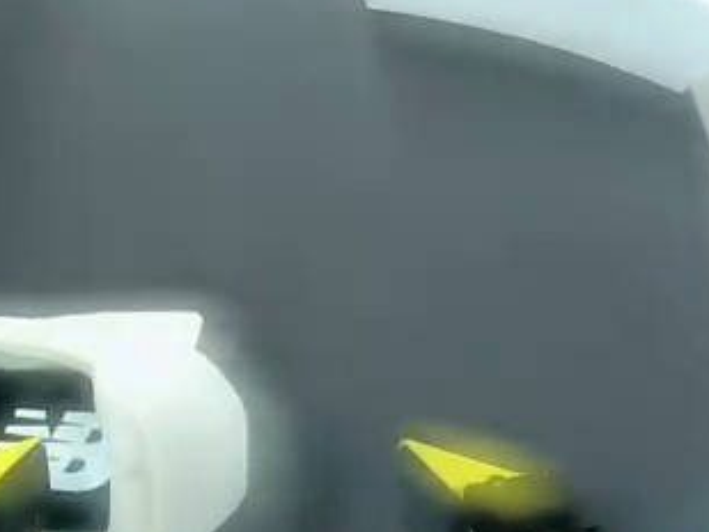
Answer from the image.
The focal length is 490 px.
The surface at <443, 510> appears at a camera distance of 8.9 cm.
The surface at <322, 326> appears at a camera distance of 20.6 cm.
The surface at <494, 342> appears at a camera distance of 22.8 cm.
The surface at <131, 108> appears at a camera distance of 20.0 cm.
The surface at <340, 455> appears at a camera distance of 19.8 cm.
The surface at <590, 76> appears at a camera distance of 28.9 cm.
